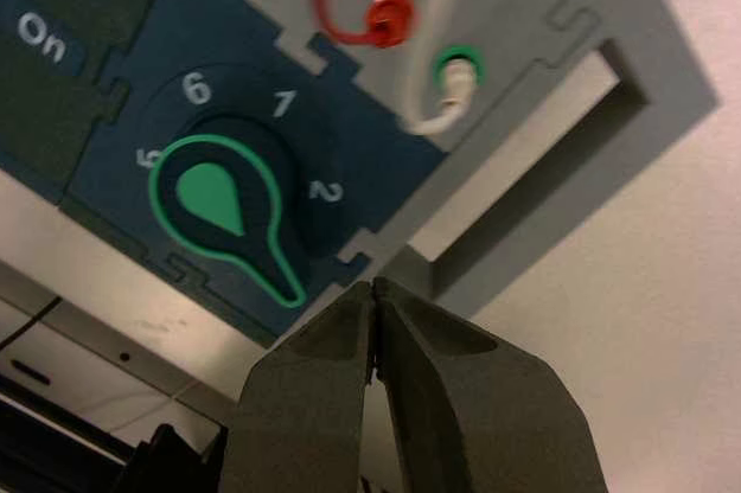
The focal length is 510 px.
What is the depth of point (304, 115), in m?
0.157
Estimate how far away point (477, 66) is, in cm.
14.1
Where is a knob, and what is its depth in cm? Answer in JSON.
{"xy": [223, 172], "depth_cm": 14.6}
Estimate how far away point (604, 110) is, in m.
0.153
